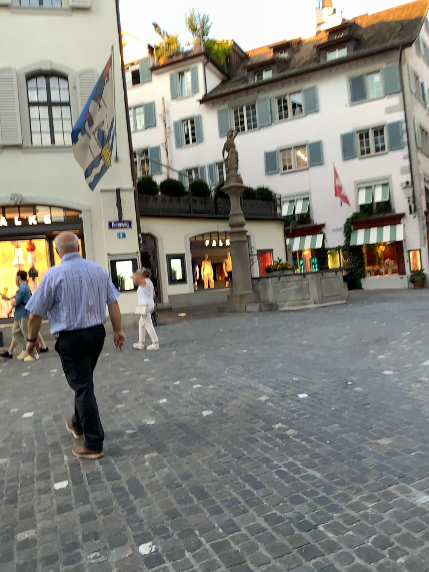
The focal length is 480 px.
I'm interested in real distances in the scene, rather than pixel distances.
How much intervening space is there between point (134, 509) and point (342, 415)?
1952 millimetres

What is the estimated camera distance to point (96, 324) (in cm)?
358

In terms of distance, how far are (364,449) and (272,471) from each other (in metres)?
0.68

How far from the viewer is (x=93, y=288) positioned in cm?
358

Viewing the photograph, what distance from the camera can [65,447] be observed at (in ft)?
12.6

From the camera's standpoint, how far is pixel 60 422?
4.48 m

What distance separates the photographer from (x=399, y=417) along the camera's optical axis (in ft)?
12.4

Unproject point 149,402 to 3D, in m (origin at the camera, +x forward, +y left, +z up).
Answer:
(4.80, 0.64, -1.24)

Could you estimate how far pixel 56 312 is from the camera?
11.6 feet

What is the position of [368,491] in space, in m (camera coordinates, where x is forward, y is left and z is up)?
(2.68, -0.87, -1.19)

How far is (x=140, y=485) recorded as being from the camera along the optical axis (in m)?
3.01

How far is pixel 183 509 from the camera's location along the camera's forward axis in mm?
2670

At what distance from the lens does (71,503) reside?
112 inches

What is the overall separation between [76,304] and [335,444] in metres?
2.12

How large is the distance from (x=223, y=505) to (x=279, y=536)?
422 mm

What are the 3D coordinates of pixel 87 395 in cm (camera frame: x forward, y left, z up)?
(355, 94, -86)
